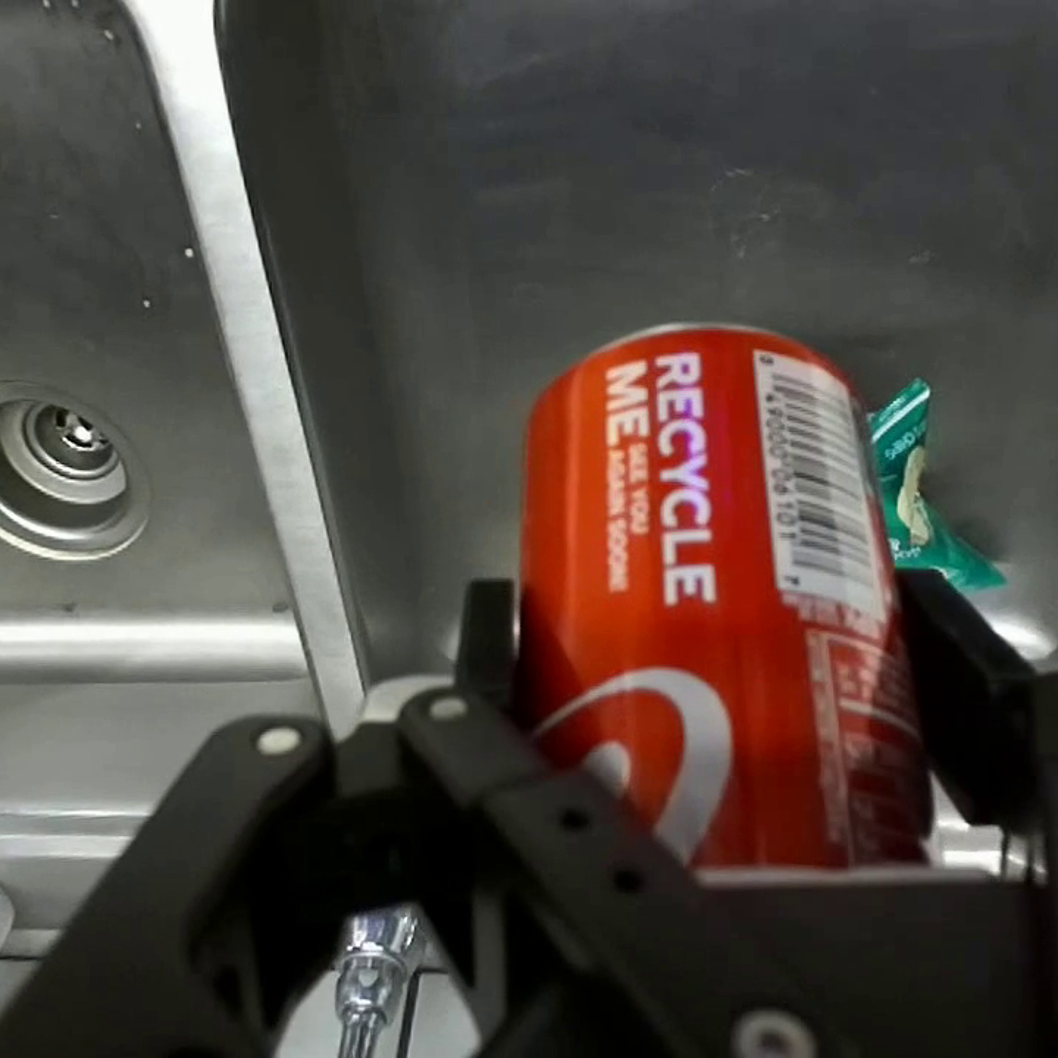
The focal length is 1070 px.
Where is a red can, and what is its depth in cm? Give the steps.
Position in the image: (694, 500)
Edges: (522, 609), (895, 590)
Apparent span = √((895 - 522)² + (609 - 590)²) = 373 px
Physical span ≈ 5.1 cm
Distance from the camera = focal length × physical span / apparent span = 1070 × 5.1 / 373 = 14.6 cm
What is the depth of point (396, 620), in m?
0.535
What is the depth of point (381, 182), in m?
0.462
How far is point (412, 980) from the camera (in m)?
0.611
